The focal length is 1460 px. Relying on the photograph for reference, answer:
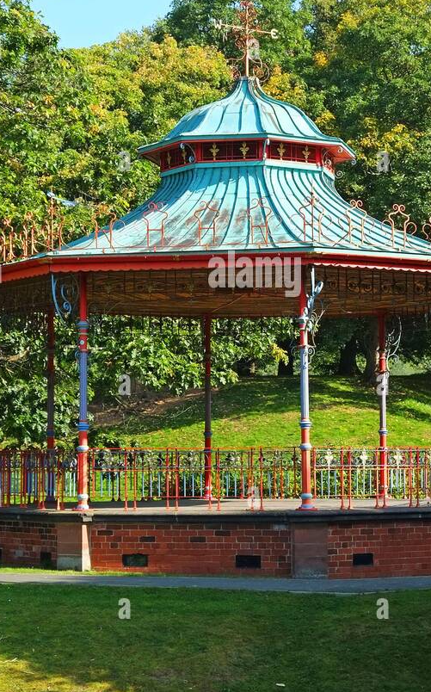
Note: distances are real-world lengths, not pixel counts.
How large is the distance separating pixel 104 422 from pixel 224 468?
954 inches

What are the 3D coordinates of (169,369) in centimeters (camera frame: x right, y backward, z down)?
(-108, -3447, 56)

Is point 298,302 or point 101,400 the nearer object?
point 298,302

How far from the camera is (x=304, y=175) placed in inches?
1071

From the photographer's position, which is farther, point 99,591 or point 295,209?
point 295,209

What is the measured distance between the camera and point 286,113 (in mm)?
27525

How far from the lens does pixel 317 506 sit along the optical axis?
24950mm

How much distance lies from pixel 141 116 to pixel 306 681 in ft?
106

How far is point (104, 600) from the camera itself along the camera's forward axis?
20035 mm

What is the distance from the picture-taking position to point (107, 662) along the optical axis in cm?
1761

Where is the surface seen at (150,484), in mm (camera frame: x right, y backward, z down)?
(-1120, -25410, 2400)

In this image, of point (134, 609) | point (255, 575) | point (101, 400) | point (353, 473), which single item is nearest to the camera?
point (134, 609)

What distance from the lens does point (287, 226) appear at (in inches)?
974

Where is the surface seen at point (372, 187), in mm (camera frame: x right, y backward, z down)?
(5118, -47122, -5161)

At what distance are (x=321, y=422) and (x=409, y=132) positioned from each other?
10.5 metres

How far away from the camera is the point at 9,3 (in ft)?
105

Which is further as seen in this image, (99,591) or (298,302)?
(298,302)

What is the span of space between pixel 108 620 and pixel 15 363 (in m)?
16.3

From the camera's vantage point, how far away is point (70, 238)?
34.5 meters

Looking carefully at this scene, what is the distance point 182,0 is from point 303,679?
162 feet

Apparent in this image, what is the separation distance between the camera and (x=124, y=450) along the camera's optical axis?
24.7m

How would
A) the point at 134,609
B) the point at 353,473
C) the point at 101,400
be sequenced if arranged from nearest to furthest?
the point at 134,609 → the point at 353,473 → the point at 101,400

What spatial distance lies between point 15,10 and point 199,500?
11.9 metres
